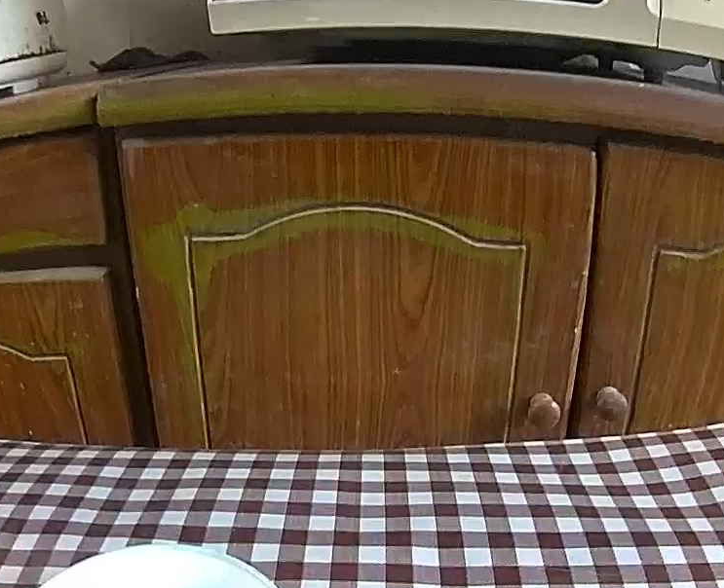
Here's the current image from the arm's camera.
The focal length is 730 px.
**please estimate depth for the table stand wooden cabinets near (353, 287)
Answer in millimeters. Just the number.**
577

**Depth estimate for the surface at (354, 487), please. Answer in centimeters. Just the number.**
46.4

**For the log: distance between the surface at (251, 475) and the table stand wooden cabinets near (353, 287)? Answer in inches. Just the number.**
6.9

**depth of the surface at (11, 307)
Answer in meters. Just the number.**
0.616

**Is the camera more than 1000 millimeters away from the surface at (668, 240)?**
No

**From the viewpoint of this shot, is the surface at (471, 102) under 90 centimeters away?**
Yes

